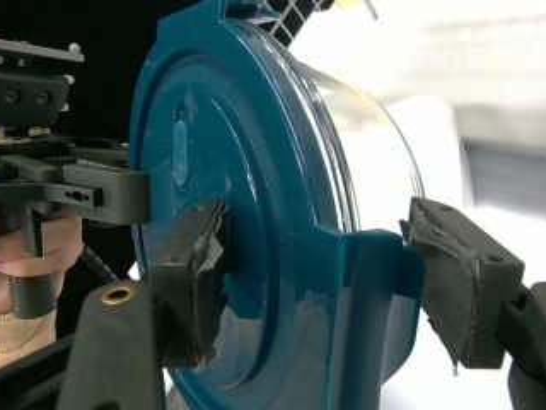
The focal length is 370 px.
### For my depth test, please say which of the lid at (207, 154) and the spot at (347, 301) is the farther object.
the lid at (207, 154)

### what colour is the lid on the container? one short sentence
The lid is teal.

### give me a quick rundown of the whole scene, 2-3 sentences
A see-through container with a lid sits between two dark, worn gripper jaws, with the lid facing left. Part of a person's hand shows at the left edge next to some dark mechanical parts. The background is black on the left and bright and pale on the right.

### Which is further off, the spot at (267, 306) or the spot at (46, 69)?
the spot at (46, 69)

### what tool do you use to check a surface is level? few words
A spirit level

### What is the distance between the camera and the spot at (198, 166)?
11.6 cm

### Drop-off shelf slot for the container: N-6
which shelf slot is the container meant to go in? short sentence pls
It goes in slot N-6.

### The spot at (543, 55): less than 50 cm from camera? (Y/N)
Y

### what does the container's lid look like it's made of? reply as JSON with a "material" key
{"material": "plastic"}

